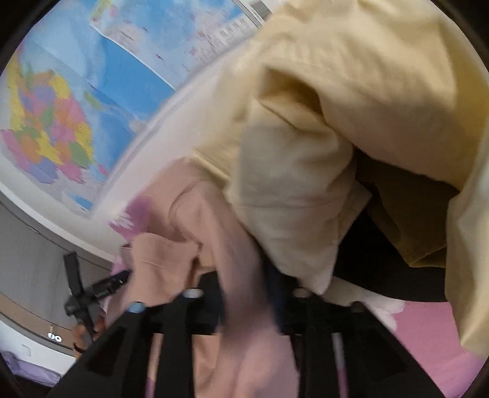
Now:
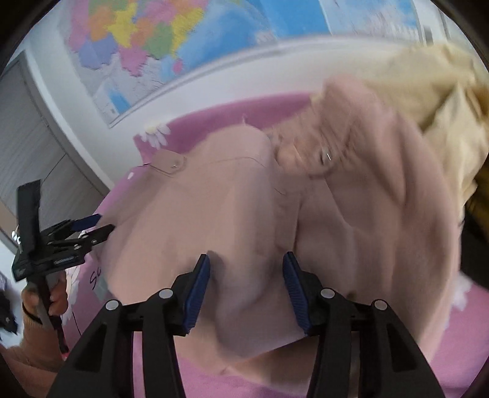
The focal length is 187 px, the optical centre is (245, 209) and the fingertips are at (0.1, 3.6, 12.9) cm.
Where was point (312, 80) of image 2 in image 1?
[190, 137]
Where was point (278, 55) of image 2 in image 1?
[155, 133]
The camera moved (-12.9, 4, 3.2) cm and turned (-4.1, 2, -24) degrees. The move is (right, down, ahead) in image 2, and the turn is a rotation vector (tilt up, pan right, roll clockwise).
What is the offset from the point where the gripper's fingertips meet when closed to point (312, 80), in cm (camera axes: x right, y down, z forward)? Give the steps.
Same point in image 1: (190, 137)
Lens distortion: too large to triangulate
Depth by eye: about 20.7 cm
Right of the camera: about 9.4 cm
Down from the camera: about -18.3 cm
Offset = (right, down, depth) - fingertips = (9.4, -18.3, 20.7) - (0.1, 3.6, 12.9) = (9.3, -21.9, 7.8) cm
Between the fingers? no
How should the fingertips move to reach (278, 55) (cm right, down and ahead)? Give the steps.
Same point in image 1: (155, 133)
Lens distortion: too large to triangulate
Depth by eye: about 19.5 cm
Right of the camera: about 4.6 cm
Down from the camera: about -21.7 cm
Offset = (right, down, depth) - fingertips = (4.6, -21.7, 19.5) - (0.1, 3.6, 12.9) = (4.5, -25.3, 6.6) cm
Between the fingers? no
